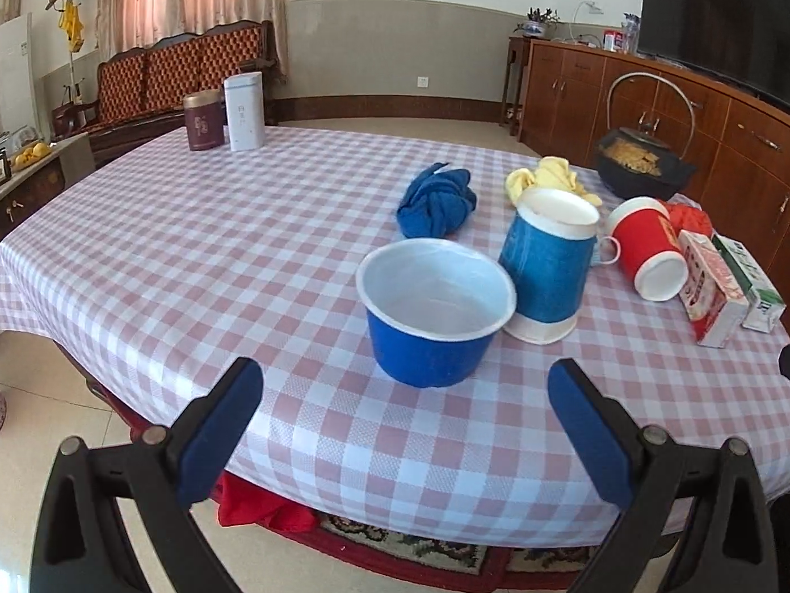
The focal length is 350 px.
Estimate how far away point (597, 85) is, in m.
1.368
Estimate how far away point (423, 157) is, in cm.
50.0
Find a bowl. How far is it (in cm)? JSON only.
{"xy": [437, 309], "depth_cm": 21.4}
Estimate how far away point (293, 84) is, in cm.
231.9
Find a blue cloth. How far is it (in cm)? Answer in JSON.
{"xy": [437, 208], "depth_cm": 28.8}
